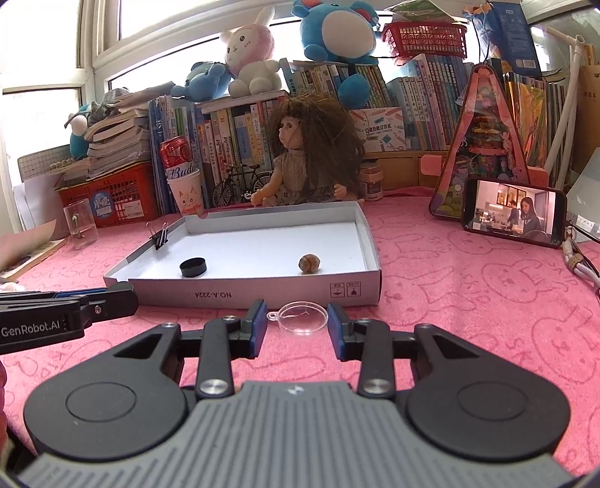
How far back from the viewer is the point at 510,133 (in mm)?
293

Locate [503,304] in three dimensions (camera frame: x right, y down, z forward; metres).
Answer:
(0.188, 0.059, 0.198)

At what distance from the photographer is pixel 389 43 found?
55.6 centimetres

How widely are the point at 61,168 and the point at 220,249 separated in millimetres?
621

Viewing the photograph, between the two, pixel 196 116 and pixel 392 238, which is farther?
pixel 196 116

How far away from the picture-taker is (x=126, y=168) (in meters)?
0.583

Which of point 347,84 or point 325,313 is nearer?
point 325,313

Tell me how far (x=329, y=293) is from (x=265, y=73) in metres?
0.570

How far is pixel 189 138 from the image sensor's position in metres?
0.610

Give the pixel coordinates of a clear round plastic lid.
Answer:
[300,319]

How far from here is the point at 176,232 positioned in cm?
43.8

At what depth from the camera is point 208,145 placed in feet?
2.027

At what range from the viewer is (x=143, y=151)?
579 millimetres

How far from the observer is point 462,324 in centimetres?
19.1

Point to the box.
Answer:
(263, 297)

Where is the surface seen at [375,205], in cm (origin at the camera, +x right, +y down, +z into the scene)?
(15.0, -6.4, 51.3)

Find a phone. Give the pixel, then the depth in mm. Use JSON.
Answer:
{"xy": [514, 217], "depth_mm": 303}

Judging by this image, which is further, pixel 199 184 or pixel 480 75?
pixel 199 184

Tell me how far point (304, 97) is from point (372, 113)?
16.2cm

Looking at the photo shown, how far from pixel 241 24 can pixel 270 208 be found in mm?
616
